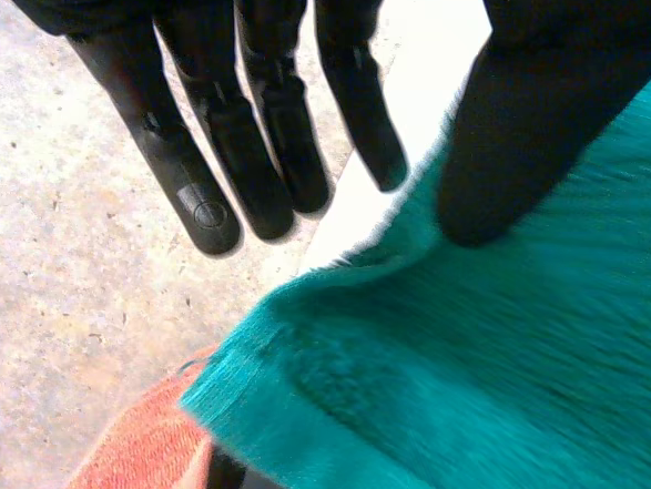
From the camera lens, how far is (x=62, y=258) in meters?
0.444

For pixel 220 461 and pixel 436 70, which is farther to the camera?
pixel 436 70

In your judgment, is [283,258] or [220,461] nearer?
[220,461]

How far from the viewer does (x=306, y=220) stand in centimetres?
53.8

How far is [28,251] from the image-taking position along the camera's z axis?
43.4 centimetres

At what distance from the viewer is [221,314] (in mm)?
496

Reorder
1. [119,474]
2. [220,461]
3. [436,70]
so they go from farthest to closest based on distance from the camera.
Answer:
[436,70] > [119,474] > [220,461]

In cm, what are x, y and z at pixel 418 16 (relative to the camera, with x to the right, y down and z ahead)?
(12.7, -31.1, 59.1)

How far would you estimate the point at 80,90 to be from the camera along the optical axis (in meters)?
0.457

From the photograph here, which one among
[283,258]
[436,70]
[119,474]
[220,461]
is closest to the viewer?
[220,461]

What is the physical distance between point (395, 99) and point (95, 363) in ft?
1.411

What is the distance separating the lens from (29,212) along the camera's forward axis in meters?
0.436

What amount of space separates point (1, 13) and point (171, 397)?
423mm

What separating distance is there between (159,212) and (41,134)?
0.133 m

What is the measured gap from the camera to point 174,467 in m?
0.199

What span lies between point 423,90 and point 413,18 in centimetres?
24.9

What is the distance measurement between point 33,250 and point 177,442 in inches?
12.62

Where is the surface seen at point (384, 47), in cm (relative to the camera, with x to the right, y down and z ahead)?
(7.9, -26.5, 58.5)

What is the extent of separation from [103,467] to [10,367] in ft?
0.903

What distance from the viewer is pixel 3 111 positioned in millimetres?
433

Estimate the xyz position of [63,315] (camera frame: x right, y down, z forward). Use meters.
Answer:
(-0.264, 0.072, 0.441)

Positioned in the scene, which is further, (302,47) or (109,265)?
(302,47)

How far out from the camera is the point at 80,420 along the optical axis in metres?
0.442
